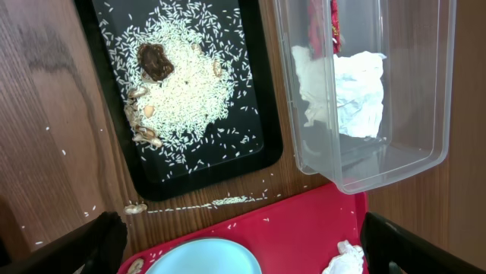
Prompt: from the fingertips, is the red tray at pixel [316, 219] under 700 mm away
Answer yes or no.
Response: yes

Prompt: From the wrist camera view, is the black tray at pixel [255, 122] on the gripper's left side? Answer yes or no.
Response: no

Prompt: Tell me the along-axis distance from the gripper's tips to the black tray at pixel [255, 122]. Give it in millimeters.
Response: 252 mm

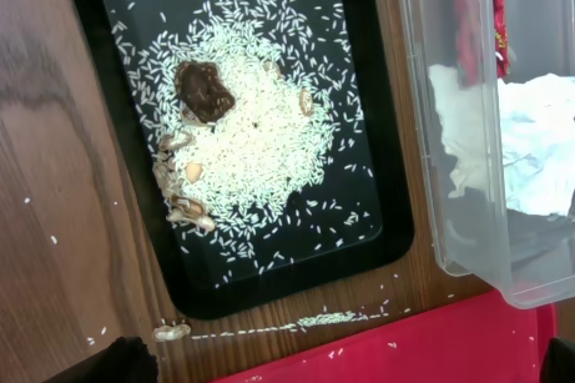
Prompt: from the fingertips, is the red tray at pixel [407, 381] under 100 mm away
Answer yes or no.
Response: no

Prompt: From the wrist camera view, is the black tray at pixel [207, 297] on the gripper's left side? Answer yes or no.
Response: yes

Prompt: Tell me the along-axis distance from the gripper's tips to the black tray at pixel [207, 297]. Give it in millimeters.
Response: 186 mm

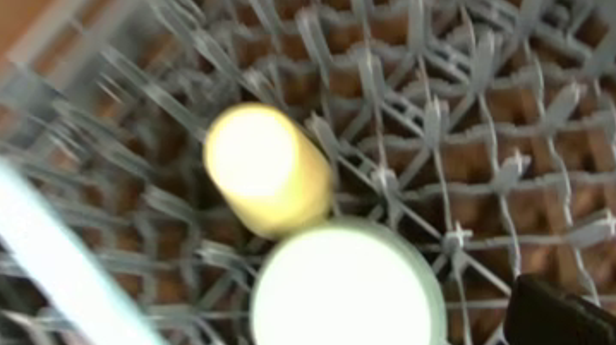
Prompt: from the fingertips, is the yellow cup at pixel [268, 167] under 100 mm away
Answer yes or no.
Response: no

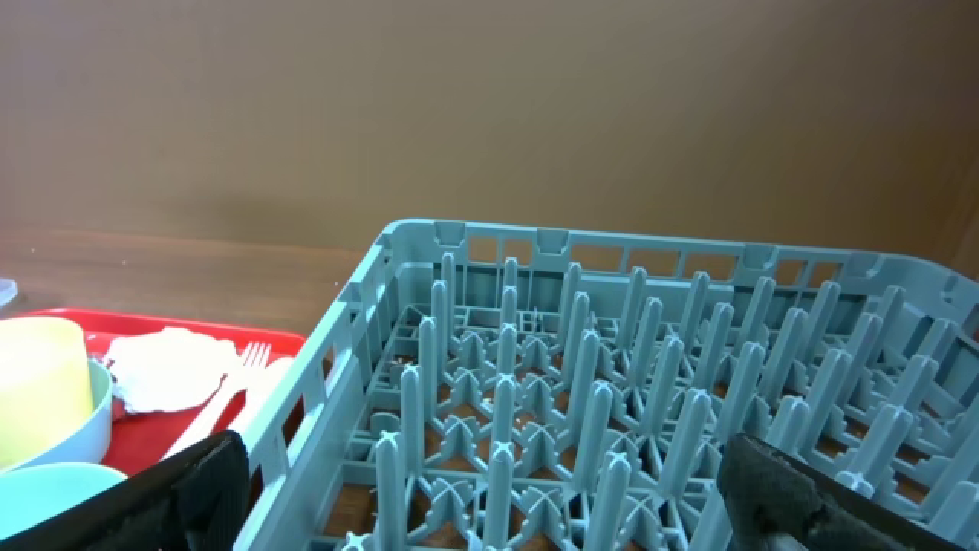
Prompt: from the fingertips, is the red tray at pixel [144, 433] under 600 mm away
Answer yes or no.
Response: yes

